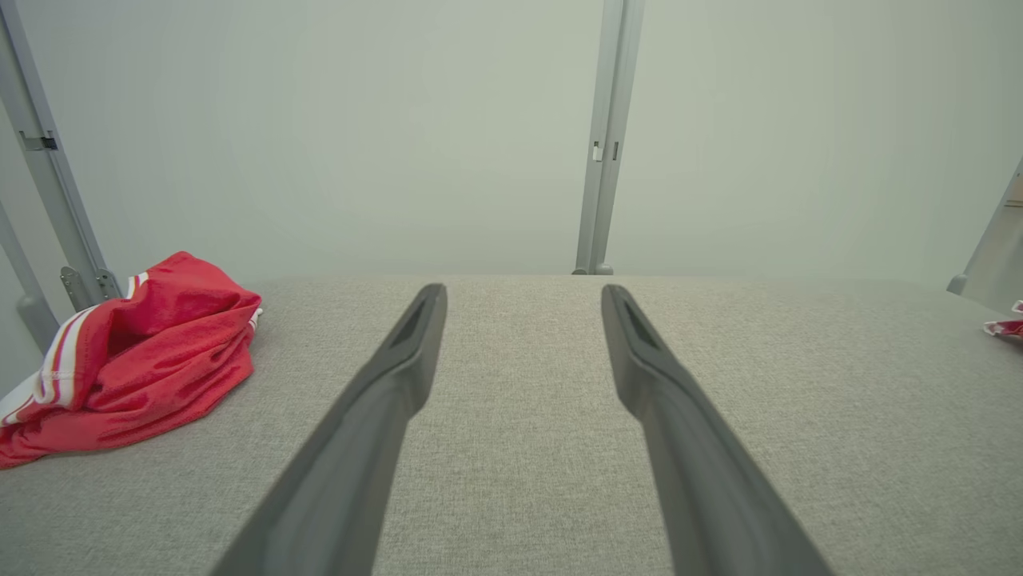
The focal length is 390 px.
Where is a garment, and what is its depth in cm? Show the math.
Position in the image: (147, 358)
Endpoints: (82, 310), (163, 432)
Apparent span = √((163 − 82)² + (432 − 310)²) = 146 px
Actual span ≈ 10.2 cm
Distance from the camera = focal length × actual span ÷ apparent span = 390 × 10.2 ÷ 146 = 27.2 cm
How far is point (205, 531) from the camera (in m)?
0.206
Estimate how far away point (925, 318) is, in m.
0.446
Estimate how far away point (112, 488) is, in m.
0.225
